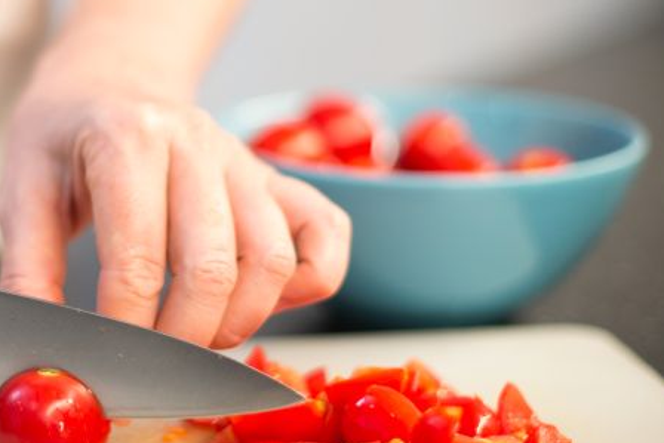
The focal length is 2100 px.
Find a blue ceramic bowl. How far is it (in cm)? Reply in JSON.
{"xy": [470, 214], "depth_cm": 82.1}
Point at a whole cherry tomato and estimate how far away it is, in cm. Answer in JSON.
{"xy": [46, 428], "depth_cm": 69.2}
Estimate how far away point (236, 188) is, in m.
0.740
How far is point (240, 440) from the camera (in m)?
0.727
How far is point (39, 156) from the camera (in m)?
0.775
